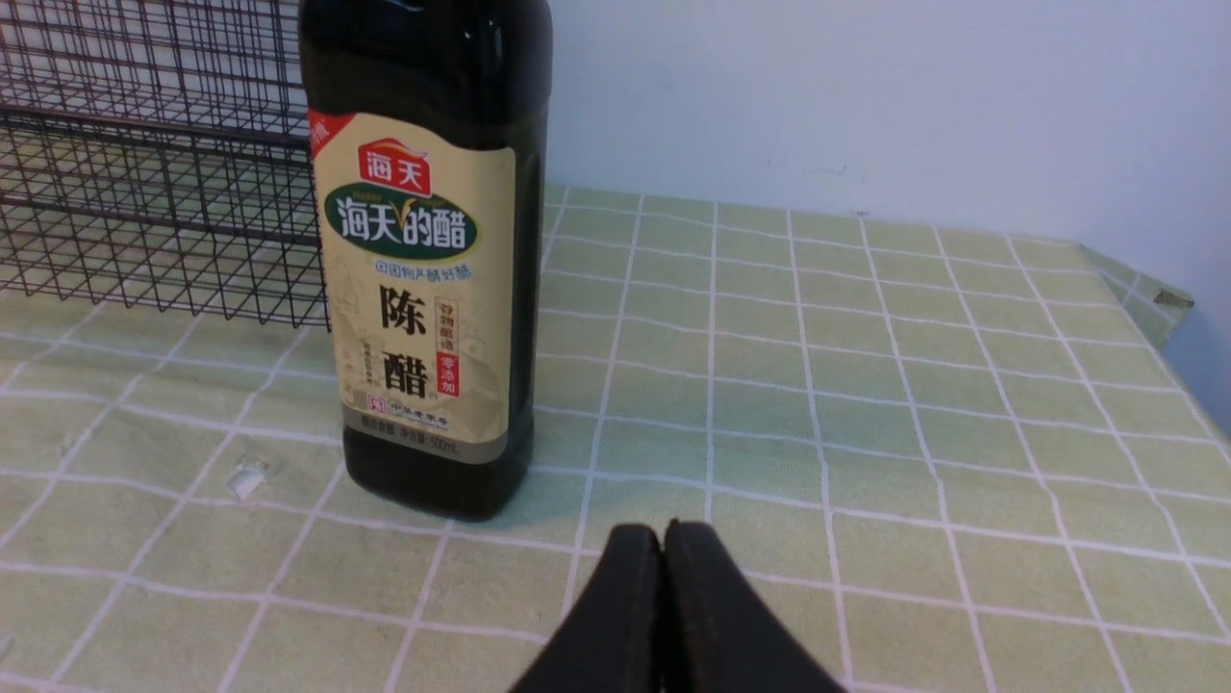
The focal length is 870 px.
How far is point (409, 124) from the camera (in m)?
0.24
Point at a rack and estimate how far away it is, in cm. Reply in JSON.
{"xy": [177, 80], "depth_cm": 56.7}
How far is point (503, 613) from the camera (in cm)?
30.6
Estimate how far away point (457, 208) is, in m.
0.26
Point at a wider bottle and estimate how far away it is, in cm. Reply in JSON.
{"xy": [425, 68], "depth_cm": 23.3}
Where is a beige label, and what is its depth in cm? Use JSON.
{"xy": [416, 193], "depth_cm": 25.7}
